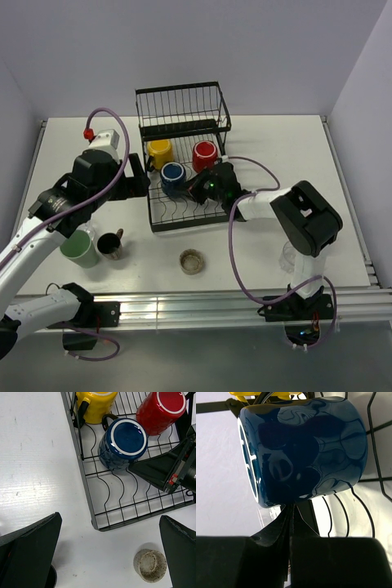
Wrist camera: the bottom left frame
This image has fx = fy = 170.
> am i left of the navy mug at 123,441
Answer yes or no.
Yes.
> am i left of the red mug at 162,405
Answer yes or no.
Yes.
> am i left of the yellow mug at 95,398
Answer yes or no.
No.
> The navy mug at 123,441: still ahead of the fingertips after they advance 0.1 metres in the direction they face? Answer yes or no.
Yes.
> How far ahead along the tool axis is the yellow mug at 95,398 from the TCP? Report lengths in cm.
25.6
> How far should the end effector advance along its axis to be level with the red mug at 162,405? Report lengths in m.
0.289
